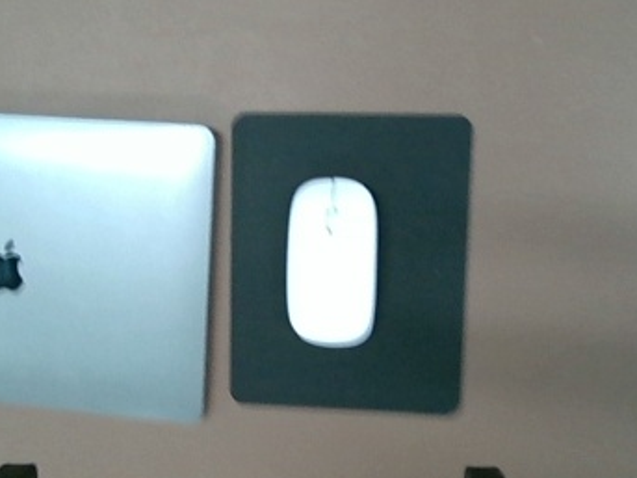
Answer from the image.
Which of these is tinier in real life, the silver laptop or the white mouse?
the white mouse

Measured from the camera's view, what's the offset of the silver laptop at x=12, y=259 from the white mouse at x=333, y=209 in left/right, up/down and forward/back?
left 23.1 centimetres; down 3.5 centimetres; forward 3.2 centimetres

